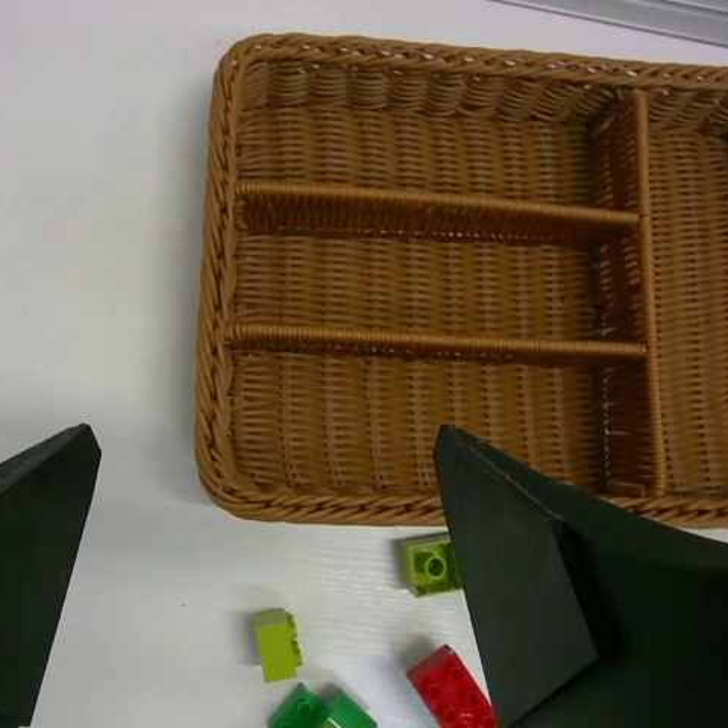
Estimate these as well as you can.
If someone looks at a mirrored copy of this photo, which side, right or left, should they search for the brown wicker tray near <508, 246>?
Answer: left
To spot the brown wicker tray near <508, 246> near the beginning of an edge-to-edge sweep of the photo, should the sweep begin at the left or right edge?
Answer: right
